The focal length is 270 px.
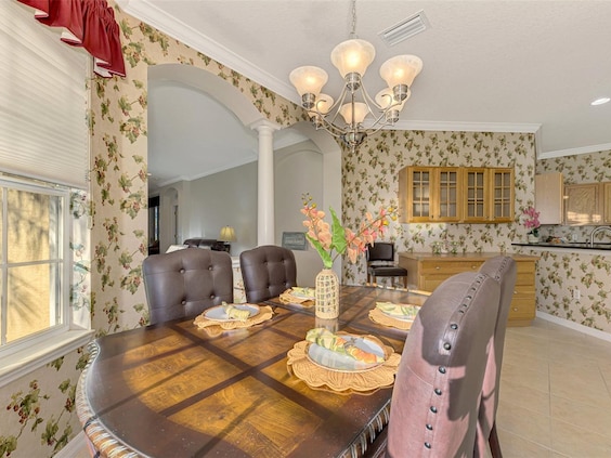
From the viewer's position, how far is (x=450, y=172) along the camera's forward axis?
11.5 feet

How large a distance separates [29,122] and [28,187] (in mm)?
300

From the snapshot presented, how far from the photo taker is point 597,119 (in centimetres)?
356

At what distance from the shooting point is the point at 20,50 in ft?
3.90

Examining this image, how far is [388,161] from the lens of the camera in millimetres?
3831

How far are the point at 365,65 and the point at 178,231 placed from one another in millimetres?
7296

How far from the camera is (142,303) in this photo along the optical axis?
5.90 feet

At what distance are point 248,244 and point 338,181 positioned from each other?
274 cm

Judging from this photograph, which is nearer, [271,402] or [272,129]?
[271,402]

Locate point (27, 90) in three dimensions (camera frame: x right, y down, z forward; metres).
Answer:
(-1.21, -0.60, 1.22)

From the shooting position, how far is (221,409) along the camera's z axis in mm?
639

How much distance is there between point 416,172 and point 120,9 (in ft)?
10.6

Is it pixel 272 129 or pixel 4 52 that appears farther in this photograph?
pixel 272 129

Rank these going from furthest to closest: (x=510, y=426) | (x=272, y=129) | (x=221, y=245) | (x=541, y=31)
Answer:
(x=221, y=245) → (x=272, y=129) → (x=541, y=31) → (x=510, y=426)

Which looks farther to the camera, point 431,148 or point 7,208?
point 431,148

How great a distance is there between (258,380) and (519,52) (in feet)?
9.79

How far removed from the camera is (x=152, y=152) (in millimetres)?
5080

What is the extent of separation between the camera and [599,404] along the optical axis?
1817 millimetres

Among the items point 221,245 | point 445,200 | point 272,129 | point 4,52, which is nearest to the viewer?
point 4,52

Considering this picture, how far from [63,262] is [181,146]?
382 centimetres

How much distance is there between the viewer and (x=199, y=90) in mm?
2651

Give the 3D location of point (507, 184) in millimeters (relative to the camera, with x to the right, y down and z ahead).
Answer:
(2659, -584, 3528)

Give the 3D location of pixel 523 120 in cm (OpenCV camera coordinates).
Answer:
(289, -143, 354)
